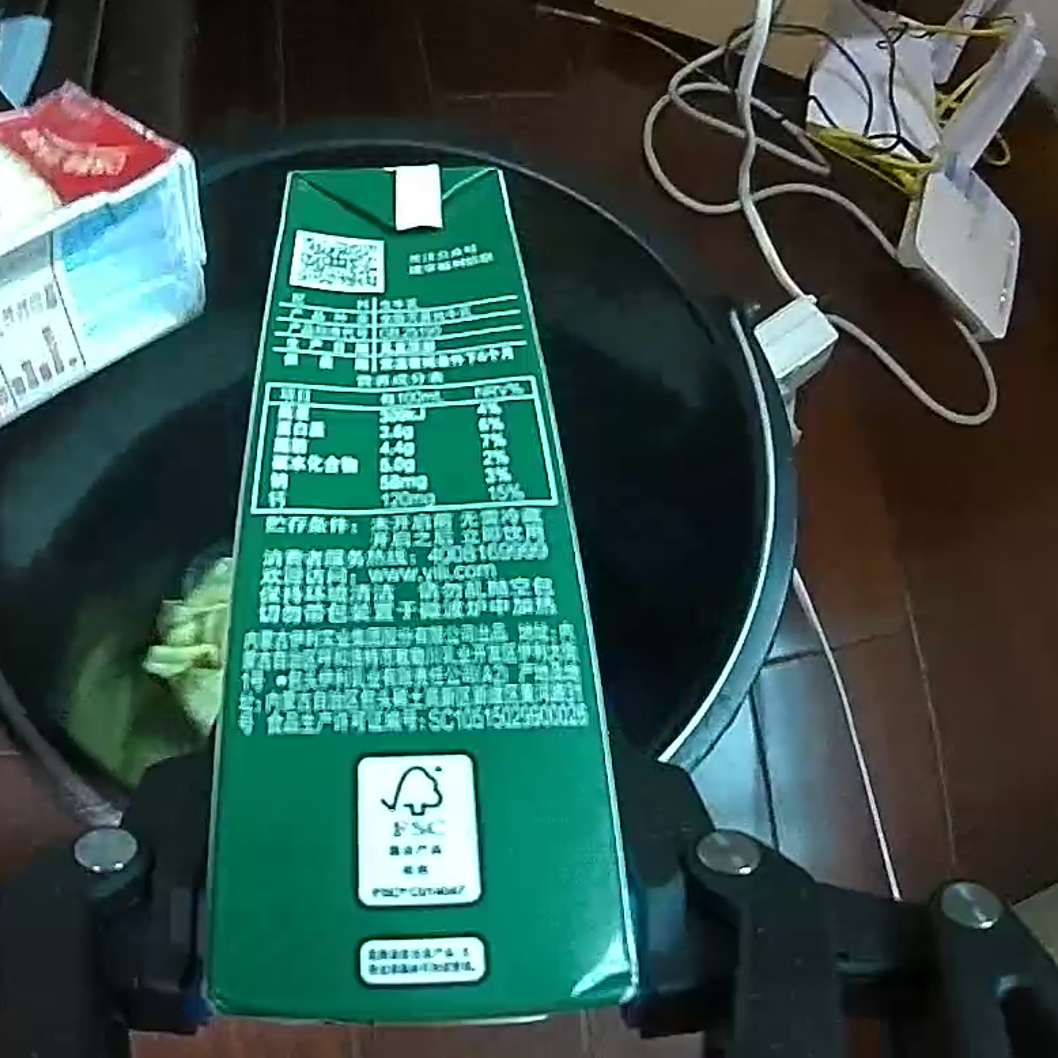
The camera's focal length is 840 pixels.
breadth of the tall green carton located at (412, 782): 3.8 cm
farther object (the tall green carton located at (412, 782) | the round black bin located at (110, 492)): the round black bin
